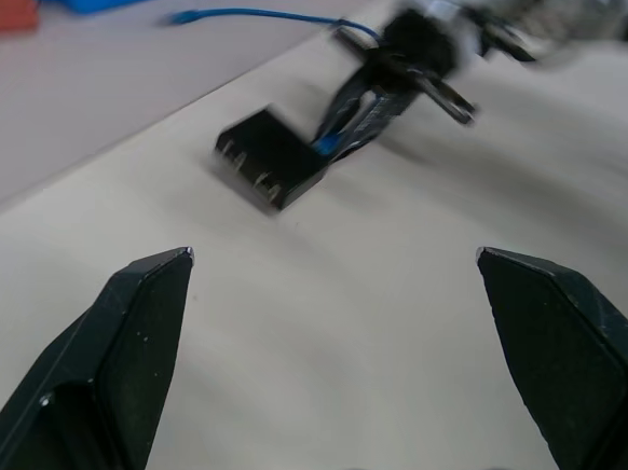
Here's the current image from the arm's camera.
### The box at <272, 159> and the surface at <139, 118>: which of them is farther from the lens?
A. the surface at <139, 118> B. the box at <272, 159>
A

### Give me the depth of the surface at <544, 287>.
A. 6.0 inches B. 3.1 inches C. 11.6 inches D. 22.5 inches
B

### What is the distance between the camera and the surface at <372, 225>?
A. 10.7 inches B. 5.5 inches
A

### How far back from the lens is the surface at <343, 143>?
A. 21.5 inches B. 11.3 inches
B

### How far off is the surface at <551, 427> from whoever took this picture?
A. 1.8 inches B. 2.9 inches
B

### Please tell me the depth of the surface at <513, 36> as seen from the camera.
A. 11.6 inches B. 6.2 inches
A

